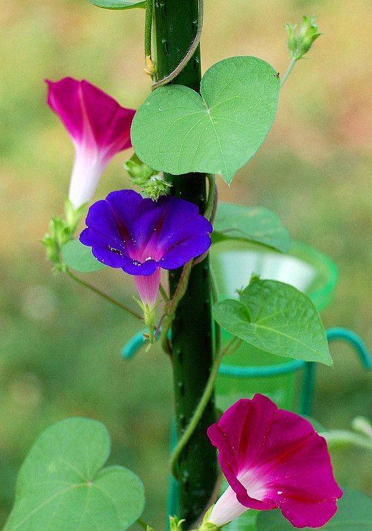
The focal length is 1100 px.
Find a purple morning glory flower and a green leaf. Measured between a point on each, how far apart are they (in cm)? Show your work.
Purple morning glory flower: pixel (146, 237), depth ≈ 49.7 cm
Green leaf: pixel (209, 120), depth ≈ 46.1 cm
Offset across the image ≈ 5.5 cm
Depth offset = 49.7 - 46.1 = 3.6 cm
Total distance = sqrt(offset across the image^2 + depth offset^2) = sqrt(5.5^2 + 3.6^2) = 6.6 cm
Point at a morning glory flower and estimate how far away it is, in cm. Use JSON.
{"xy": [272, 465], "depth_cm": 49.4}
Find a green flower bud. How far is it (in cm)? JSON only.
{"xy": [147, 178], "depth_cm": 49.4}
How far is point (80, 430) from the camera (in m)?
0.567
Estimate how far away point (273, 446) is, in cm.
49.2
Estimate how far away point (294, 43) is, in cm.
52.2
